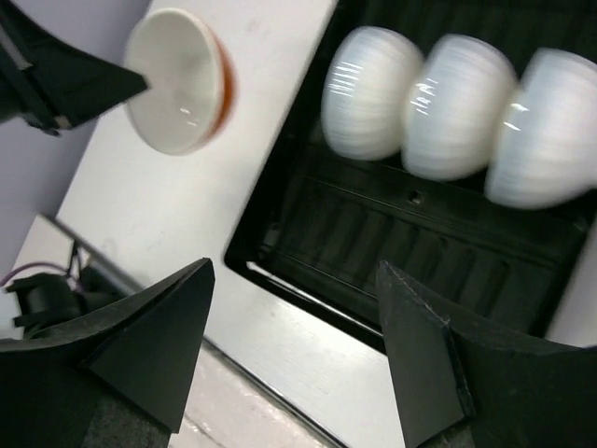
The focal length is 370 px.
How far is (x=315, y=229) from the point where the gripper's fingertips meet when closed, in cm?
28.3

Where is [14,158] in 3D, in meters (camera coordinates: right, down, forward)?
(-0.519, -0.114, 0.648)

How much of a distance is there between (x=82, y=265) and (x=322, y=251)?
460mm

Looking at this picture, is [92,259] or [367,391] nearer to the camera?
[367,391]

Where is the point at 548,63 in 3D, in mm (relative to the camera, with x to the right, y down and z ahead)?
(162, -106, 242)

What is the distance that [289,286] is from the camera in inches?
16.77

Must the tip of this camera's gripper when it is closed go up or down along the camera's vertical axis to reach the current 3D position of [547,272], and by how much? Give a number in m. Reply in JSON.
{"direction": "down", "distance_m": 0.026}

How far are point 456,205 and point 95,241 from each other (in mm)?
592

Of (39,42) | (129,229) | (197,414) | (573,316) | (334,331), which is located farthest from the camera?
(129,229)

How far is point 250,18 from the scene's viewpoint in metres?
0.57

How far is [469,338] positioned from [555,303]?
0.902 ft

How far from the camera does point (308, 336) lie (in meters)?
0.44

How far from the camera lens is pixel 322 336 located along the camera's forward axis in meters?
0.44

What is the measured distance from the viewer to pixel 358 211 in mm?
416

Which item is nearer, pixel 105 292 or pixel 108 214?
pixel 105 292

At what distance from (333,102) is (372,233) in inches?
6.17

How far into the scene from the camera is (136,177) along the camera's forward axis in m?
0.62

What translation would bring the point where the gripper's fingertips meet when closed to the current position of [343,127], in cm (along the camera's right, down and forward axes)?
(3.8, -10.0, 16.6)

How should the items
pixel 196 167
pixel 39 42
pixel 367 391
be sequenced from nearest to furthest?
pixel 39 42 → pixel 367 391 → pixel 196 167

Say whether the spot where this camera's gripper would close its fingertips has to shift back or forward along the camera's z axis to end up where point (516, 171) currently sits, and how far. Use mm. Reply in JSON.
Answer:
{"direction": "forward", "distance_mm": 104}

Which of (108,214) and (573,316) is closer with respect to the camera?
(573,316)

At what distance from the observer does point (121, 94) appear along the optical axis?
31.8cm

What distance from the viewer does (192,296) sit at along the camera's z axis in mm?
122

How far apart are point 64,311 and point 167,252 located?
154 mm

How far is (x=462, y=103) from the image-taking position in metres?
0.26

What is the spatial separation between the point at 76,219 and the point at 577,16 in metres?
0.79

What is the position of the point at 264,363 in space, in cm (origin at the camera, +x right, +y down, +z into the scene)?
(-5.2, 17.8, 46.3)
